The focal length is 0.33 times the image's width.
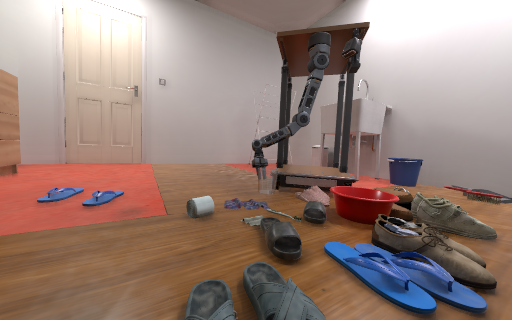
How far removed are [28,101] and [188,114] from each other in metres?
1.709

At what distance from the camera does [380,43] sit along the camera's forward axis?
91.58 inches

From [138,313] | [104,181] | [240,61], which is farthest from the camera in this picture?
[240,61]

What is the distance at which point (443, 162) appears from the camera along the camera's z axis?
182.6 centimetres

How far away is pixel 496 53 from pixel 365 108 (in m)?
0.999

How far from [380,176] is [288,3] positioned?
2.822 m

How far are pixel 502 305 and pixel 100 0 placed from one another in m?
3.851

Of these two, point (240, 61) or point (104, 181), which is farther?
point (240, 61)

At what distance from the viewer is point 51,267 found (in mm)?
452

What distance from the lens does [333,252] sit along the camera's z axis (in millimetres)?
548

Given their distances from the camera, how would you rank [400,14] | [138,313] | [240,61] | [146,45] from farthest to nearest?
[240,61] > [146,45] > [400,14] > [138,313]

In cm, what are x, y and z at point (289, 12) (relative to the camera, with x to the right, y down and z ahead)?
(54.0, -237.6, 303.1)

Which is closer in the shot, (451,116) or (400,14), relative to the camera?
(451,116)

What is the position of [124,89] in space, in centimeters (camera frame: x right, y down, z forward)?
(-176.6, -94.7, 252.6)

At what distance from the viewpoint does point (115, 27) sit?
2.429 m

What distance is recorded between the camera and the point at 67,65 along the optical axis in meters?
2.234

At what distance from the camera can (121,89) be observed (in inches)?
98.76

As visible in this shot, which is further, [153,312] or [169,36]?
[169,36]

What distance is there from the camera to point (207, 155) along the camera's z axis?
3154 mm

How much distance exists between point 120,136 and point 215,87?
1.573 metres

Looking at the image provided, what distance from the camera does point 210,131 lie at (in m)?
3.147

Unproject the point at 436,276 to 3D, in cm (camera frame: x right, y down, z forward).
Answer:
(40.5, 26.1, 42.2)

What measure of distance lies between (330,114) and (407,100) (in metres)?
0.811
